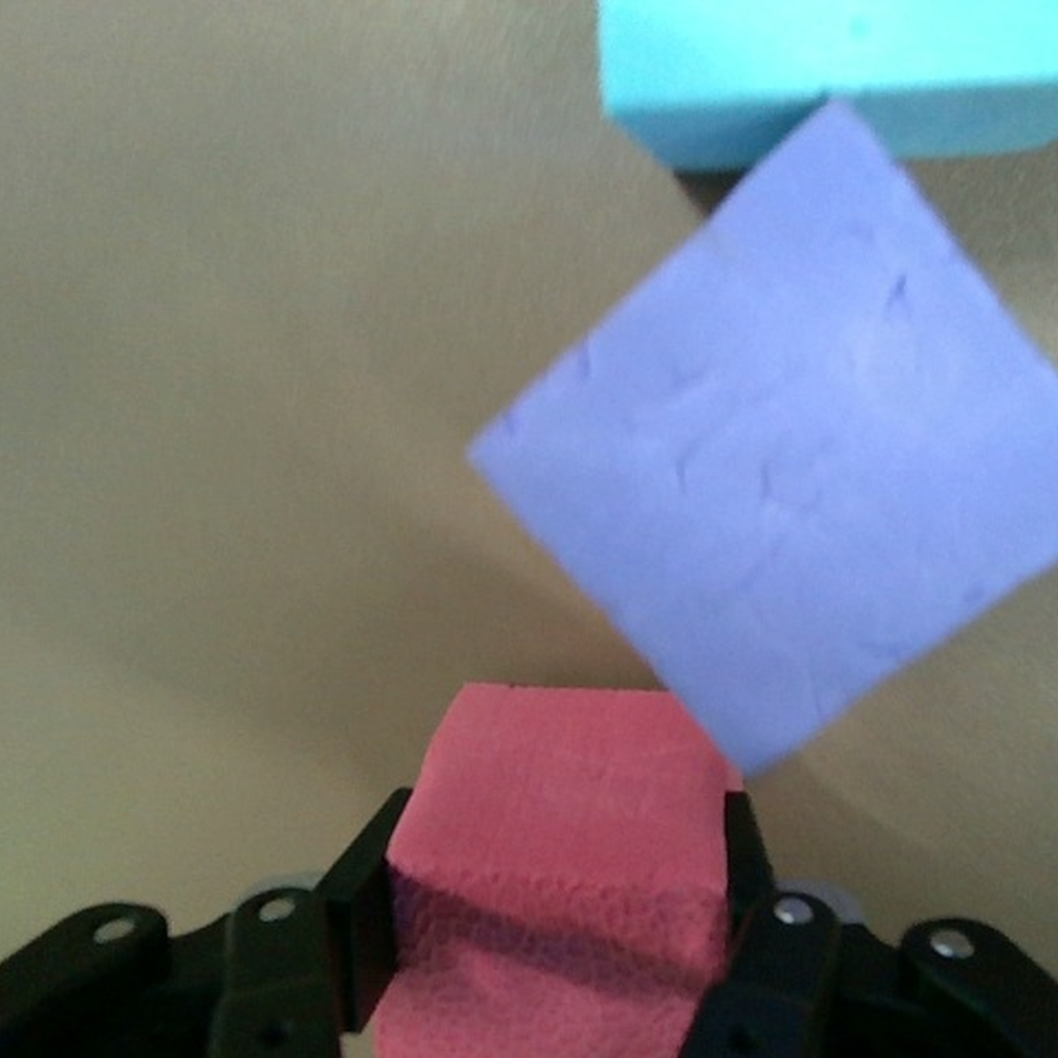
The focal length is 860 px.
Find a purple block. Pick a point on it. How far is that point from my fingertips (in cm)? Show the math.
Where the fingertips would meet: pixel (568, 861), depth ≈ 16.4 cm
Purple block: pixel (807, 452), depth ≈ 10.4 cm
Ahead = object depth − fingertip depth = 10.4 − 16.4 = -6.0 cm
Right of the fingertips ≈ 3.3 cm
Down from the fingertips ≈ -7.3 cm
Distance = √(ahead² + right² + down²) = √((-6.0)² + 3.3² + (-7.3)²) = 10.0 cm
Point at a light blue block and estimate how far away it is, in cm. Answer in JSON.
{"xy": [706, 78], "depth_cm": 9.9}
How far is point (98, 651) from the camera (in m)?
0.208
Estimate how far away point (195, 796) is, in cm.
21.4
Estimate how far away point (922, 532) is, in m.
0.104
